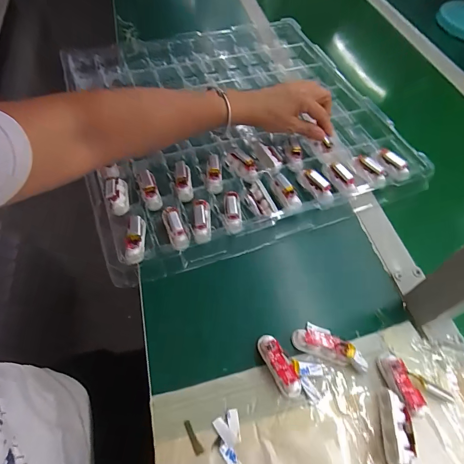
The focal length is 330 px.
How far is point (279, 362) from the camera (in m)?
0.319
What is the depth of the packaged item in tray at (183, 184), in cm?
44.4
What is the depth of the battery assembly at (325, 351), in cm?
34.1
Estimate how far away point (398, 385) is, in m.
0.315
